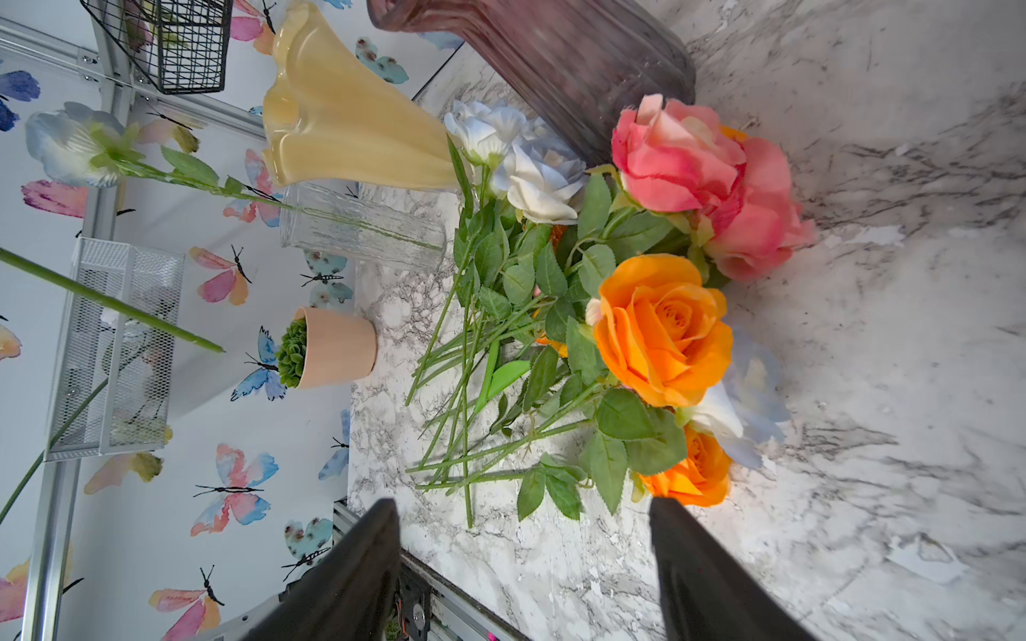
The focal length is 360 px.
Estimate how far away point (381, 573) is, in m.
0.088
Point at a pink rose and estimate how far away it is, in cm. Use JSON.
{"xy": [675, 156], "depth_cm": 19.0}
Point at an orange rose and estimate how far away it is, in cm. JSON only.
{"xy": [664, 339], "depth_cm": 17.7}
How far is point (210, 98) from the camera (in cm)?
67.5
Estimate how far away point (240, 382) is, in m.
0.704
